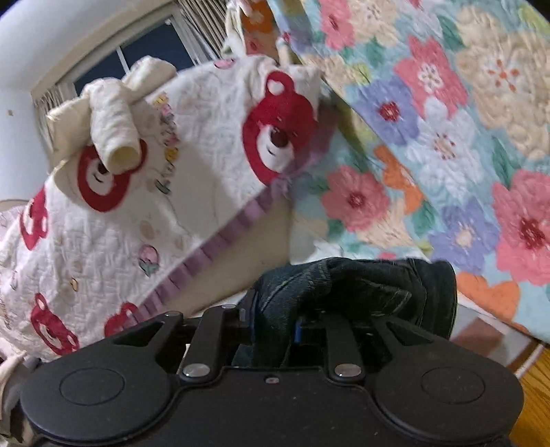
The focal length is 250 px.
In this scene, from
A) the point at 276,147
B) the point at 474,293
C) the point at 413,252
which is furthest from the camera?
the point at 276,147

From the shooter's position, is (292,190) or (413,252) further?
(292,190)

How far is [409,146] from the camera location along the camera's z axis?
0.40m

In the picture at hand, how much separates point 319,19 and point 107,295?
886 millimetres

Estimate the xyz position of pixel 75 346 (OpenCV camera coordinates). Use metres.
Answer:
(-0.662, 0.365, 0.613)

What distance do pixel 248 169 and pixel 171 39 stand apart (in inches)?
102.77

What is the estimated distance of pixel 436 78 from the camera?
0.900ft

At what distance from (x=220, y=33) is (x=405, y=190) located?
2.55 meters

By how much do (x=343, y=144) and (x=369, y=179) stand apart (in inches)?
3.88

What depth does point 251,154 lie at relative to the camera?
0.54m

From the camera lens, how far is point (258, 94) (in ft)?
1.66

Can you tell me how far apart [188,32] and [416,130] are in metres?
2.76

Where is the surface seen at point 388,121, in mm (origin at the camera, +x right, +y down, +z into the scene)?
(222, -219, 416)

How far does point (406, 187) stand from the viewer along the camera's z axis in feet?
1.62

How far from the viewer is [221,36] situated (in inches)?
76.78

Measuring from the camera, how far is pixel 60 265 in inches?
21.93

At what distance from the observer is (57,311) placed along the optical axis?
0.58 meters

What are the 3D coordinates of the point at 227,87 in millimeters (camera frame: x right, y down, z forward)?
(-105, -350, 521)

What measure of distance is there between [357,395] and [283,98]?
546 millimetres

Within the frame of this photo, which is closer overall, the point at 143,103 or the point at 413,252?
the point at 413,252

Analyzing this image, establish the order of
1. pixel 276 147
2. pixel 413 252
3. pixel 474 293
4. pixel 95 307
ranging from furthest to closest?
pixel 95 307 → pixel 276 147 → pixel 413 252 → pixel 474 293

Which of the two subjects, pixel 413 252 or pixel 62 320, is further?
pixel 62 320

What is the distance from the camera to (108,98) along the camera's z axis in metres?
0.44
